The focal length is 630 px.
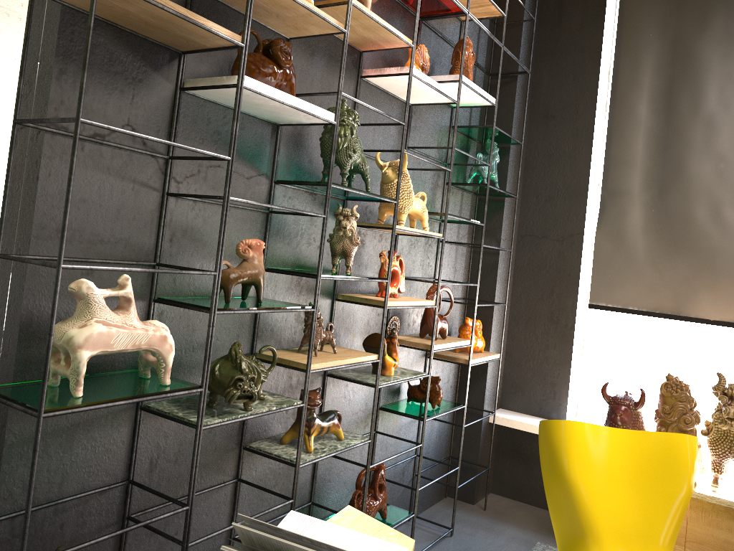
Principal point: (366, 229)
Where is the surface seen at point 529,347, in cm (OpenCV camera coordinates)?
(107, 78, 417)

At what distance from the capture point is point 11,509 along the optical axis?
1.65 m

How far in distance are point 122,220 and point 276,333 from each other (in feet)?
2.79

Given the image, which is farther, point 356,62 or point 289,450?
point 356,62

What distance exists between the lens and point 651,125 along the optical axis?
3.91 m

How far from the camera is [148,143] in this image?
1.93 metres

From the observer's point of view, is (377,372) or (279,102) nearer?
(279,102)

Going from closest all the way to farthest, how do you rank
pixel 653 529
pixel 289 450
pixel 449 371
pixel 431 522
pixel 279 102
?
pixel 279 102, pixel 289 450, pixel 653 529, pixel 431 522, pixel 449 371

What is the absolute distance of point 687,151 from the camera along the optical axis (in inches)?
148

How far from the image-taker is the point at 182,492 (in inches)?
84.7

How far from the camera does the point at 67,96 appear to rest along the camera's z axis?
1.70m

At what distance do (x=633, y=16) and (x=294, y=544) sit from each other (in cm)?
374

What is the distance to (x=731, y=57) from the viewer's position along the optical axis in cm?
369

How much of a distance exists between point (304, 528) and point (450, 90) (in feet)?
7.47

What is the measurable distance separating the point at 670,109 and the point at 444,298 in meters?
1.78

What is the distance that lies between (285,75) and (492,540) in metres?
2.78

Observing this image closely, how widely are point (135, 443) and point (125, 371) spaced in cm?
24

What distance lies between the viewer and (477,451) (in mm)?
3987

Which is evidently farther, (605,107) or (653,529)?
(605,107)

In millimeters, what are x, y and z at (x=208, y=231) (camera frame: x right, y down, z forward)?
(-542, 6, 2163)

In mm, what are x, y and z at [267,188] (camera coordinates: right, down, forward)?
(-379, -156, 2401)

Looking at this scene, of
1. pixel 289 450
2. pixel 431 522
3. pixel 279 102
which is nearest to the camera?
pixel 279 102

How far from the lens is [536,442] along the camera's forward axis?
4089mm
